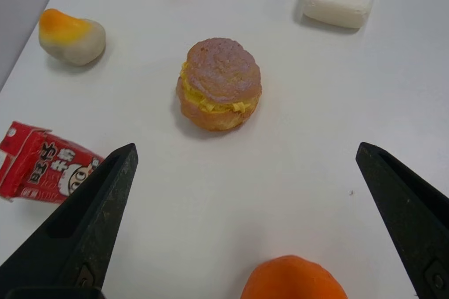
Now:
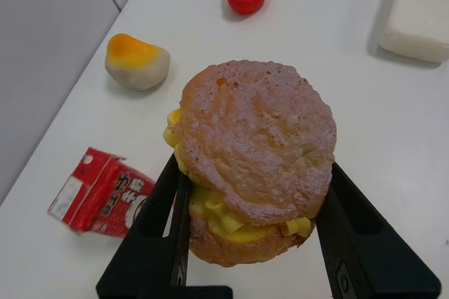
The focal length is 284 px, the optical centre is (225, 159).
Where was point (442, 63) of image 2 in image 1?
[359, 29]
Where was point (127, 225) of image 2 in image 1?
[62, 192]
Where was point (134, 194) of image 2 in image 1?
[65, 163]
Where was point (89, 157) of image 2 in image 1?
[13, 130]
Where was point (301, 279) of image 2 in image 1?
[226, 232]
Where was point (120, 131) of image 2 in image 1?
[62, 107]
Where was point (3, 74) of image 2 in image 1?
out of view
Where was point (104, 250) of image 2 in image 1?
hidden
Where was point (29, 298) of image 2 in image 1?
out of view
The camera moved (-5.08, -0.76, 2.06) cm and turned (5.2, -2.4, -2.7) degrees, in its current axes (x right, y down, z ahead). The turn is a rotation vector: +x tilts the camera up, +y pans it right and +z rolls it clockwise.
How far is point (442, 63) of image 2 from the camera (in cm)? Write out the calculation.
Same point in image 1: (359, 29)
Lens distortion: small
Without the rotation = (359, 29) rotated by (-5.2, 2.4, 2.7) degrees = (374, 63)
Disparity in x = 374 - 442 = -68 px
Pixels from centre = 374 - 225 = 149 px
Depth = (focal length × move right - pixels from centre × move ahead) / disparity = (284 × (-5.08) - 149 × 2.06) / (-68) = (-1442.72 - 306.94) / (-68) = -1749.66 / (-68) = 25.7 cm
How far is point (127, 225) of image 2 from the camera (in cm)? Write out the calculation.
Same point in image 1: (62, 192)
Lens distortion: small
Without the rotation = (62, 192) rotated by (-5.2, 2.4, 2.7) degrees = (73, 210)
Disparity in x = 73 - 127 = -54 px
Pixels from centre = 73 - 225 = -152 px
Depth = (focal length × move right - pixels from centre × move ahead) / disparity = (284 × (-5.08) - (-152) × 2.06) / (-54) = (-1442.72 - (-313.12)) / (-54) = -1129.6 / (-54) = 20.9 cm
